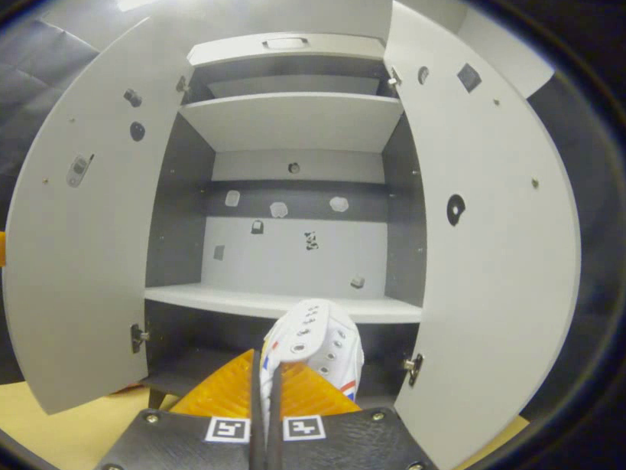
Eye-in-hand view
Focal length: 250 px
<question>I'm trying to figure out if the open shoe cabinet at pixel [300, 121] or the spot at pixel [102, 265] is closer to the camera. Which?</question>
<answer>spot at pixel [102, 265]</answer>
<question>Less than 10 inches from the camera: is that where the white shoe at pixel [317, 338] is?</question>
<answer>yes</answer>
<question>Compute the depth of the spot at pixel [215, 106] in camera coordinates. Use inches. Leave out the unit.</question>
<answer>17.3</answer>
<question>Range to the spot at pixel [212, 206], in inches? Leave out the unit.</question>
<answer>25.4</answer>
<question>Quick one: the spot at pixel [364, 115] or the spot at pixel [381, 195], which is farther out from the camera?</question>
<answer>spot at pixel [381, 195]</answer>
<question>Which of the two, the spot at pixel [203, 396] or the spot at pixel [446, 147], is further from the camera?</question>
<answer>spot at pixel [446, 147]</answer>
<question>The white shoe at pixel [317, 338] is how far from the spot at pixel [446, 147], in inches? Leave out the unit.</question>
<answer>12.2</answer>
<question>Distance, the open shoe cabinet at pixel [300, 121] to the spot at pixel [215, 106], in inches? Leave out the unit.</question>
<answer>7.9</answer>
